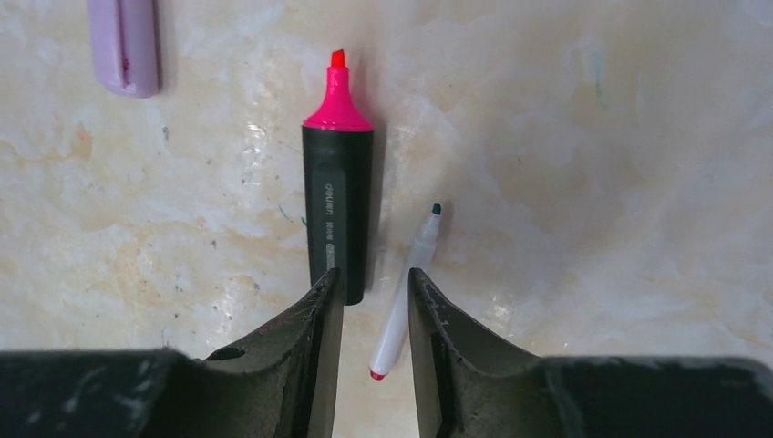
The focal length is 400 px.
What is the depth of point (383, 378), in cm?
18.7
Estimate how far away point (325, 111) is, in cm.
14.1
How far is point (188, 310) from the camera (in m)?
0.21
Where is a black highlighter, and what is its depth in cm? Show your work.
Position in the image: (337, 209)
Edge pixels: (304, 178), (371, 178)
Span in pixels = 371 - 304 = 67 px
True span ≈ 2.6 cm
Distance from the camera = focal length × true span / span in pixels = 400 × 2.6 / 67 = 15.5 cm
